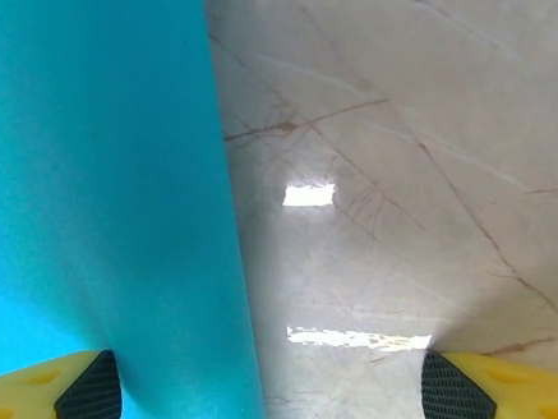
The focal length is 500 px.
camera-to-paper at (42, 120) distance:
7.6 cm
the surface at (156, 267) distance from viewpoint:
8.4 cm
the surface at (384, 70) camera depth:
6.4 cm
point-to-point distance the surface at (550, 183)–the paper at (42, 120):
7.5 cm
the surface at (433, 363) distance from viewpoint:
9.0 cm
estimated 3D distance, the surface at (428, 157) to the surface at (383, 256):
1.9 cm
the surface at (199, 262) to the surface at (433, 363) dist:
4.5 cm
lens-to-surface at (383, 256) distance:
8.1 cm
